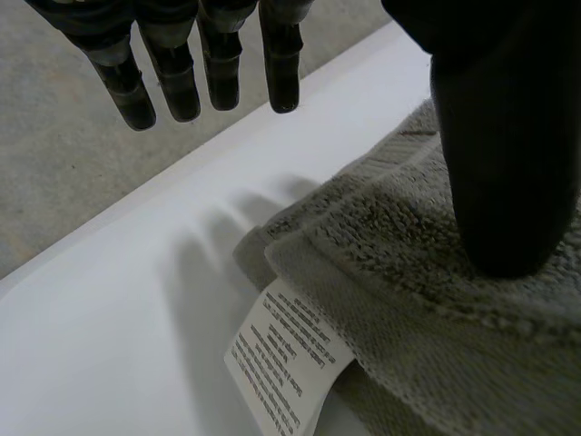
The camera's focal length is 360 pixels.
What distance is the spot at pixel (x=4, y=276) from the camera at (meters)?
Approximately 0.456 m.
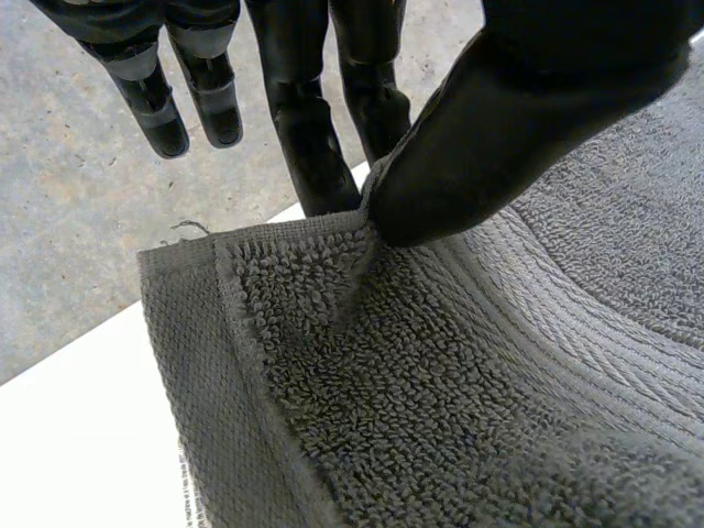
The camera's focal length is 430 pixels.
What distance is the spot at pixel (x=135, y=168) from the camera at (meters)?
Approximately 0.501 m.
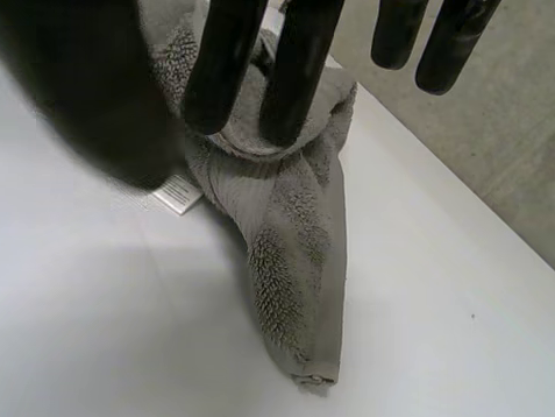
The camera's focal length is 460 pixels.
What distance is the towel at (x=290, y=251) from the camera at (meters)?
Approximately 0.224 m.
